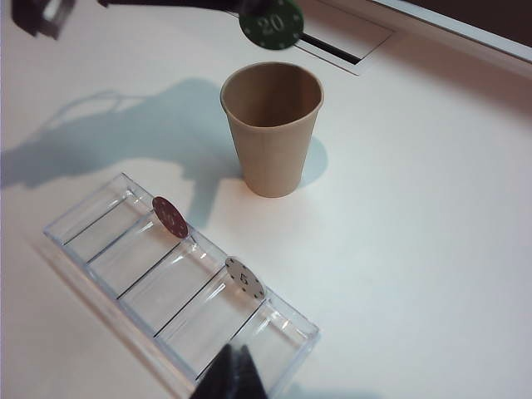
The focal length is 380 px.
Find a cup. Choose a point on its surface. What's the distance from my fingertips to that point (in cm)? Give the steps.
Where the fingertips would meet: at (235, 345), depth ≈ 9.6 cm
Cup: at (273, 132), depth ≈ 25.8 cm
Forward = object depth - fingertip depth = 25.8 - 9.6 = 16.2 cm
Right of the fingertips ≈ 1.1 cm
Down from the fingertips ≈ -8.2 cm
Total distance = √(forward² + right² + down²) = √(16.2² + 1.1² + (-8.2)²) = 18.2 cm
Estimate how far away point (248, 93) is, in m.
0.307
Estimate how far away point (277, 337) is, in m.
0.264
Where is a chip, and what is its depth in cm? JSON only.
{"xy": [272, 22], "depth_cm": 22.1}
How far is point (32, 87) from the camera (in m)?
0.429
